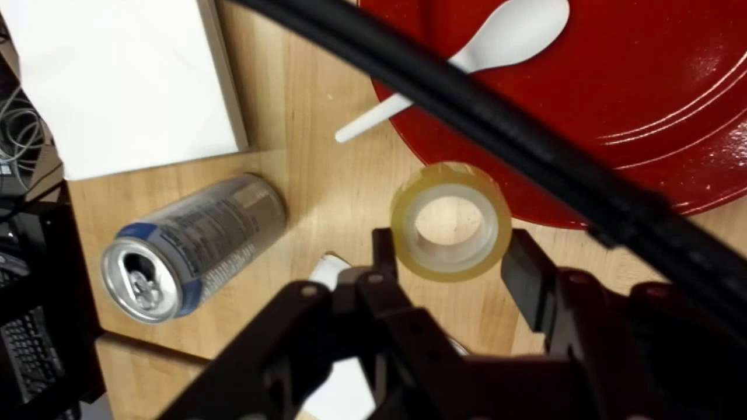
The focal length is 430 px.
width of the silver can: 0.063 meters
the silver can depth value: 0.273 meters
